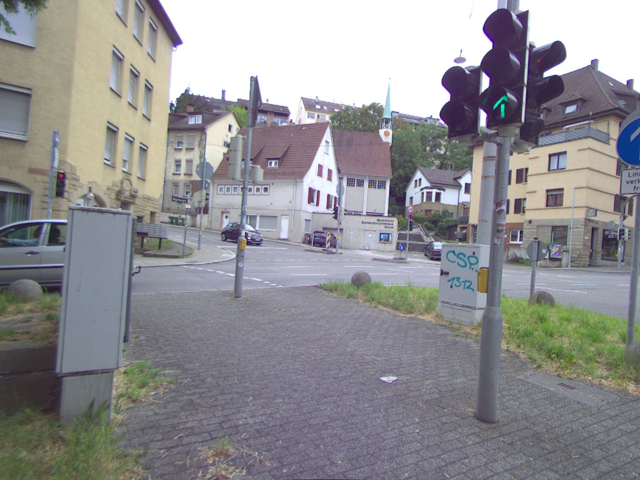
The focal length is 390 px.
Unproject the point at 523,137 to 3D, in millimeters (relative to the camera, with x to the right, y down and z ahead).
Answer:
(1720, -836, 3295)

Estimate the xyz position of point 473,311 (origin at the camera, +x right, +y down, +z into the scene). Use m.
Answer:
(2.48, 1.11, 6.33)

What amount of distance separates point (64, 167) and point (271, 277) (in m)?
9.65

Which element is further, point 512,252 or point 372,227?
point 372,227

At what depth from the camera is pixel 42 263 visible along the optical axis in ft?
26.5

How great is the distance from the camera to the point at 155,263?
9125mm

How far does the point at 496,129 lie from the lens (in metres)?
2.98

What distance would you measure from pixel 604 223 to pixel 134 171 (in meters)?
36.2

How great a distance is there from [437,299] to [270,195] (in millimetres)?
35241

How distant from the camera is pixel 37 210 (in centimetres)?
1439

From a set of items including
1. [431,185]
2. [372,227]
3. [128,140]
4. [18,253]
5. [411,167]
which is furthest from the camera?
[411,167]

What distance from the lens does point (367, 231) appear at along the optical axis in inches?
1567

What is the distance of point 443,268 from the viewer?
6.89 metres

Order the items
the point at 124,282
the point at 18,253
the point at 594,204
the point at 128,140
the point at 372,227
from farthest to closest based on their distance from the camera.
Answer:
the point at 372,227, the point at 594,204, the point at 128,140, the point at 18,253, the point at 124,282

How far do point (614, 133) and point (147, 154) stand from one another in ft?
72.9

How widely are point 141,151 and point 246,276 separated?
1452 centimetres

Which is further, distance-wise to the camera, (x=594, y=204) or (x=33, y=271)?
(x=594, y=204)

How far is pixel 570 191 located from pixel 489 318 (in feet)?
104

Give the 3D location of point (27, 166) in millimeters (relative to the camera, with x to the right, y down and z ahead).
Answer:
(-10366, -2492, 14203)

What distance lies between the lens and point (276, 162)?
4198cm

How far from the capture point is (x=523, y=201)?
35865 millimetres

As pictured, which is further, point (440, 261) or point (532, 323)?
point (440, 261)

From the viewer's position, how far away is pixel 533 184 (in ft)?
116
